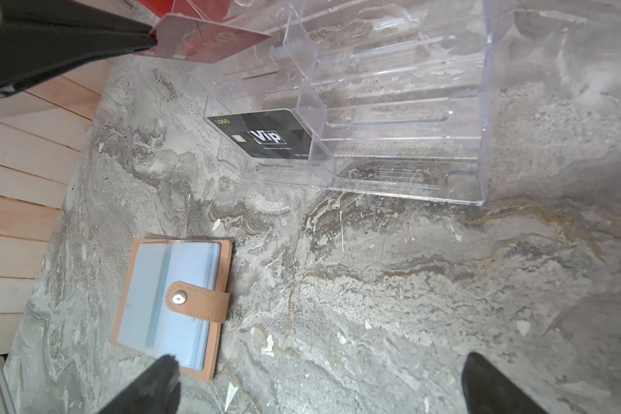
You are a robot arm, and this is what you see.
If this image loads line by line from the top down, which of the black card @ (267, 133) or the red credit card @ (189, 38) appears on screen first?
The red credit card.
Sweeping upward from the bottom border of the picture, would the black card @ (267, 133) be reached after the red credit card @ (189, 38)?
No.
